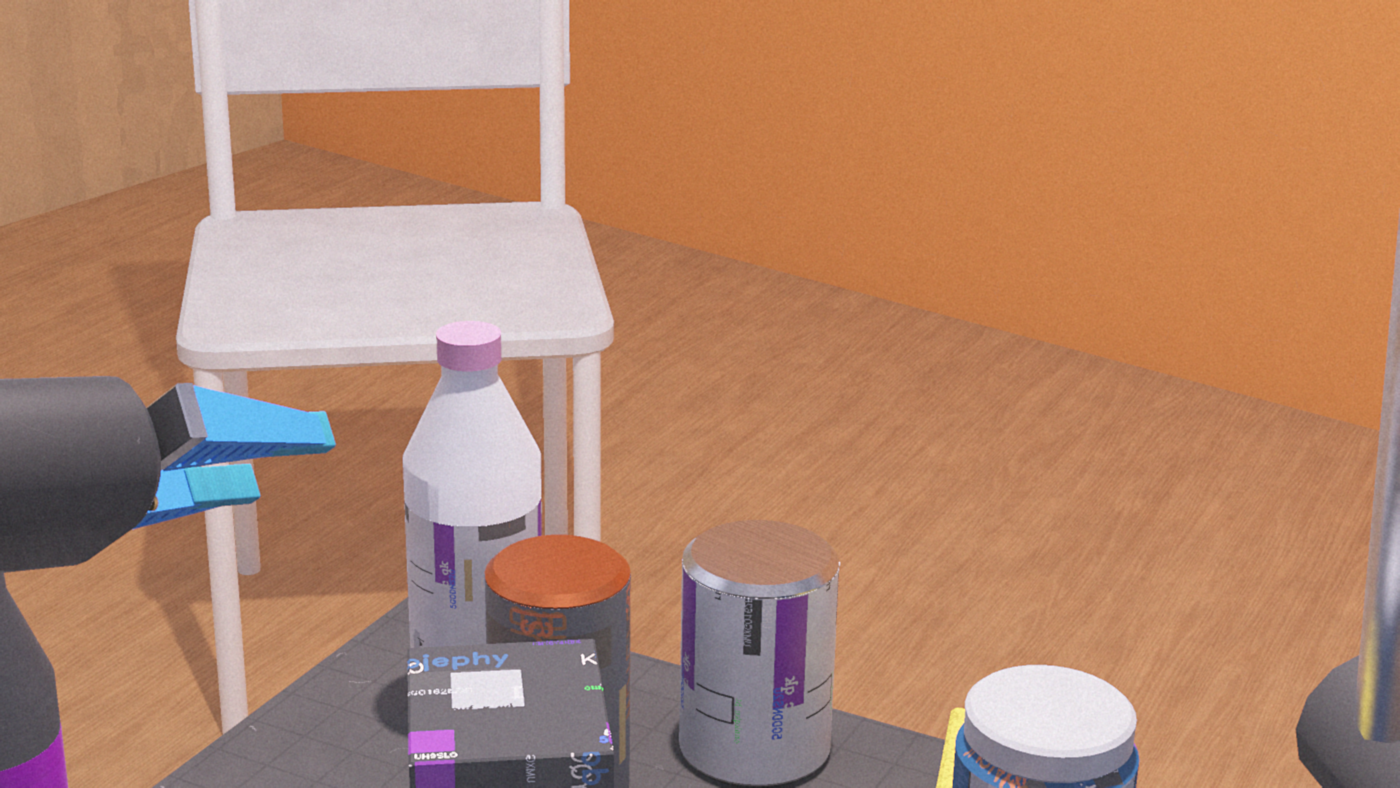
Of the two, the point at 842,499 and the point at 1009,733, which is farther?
the point at 842,499

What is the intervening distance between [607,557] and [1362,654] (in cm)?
33.3

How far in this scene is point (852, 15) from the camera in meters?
3.450

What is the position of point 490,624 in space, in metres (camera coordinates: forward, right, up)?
(0.982, -0.094, -0.104)

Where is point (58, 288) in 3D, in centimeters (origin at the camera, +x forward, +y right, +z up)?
(356.3, -104.8, 17.2)

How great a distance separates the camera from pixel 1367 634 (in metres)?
0.849

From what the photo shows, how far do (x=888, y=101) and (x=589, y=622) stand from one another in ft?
8.471

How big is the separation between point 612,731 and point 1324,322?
2.348 metres

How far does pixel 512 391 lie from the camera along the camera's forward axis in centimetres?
321.1

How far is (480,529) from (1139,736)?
4.968 feet

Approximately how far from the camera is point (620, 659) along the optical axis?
988mm

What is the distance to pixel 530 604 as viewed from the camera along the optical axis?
959 mm

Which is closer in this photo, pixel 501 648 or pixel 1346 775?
pixel 501 648

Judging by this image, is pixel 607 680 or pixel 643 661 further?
pixel 643 661

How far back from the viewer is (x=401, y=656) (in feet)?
3.764

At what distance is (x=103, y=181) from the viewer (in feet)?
13.117

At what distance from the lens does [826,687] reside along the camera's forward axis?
1.035m

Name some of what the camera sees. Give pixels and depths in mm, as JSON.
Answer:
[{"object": "can", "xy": [757, 652], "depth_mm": 1006}]
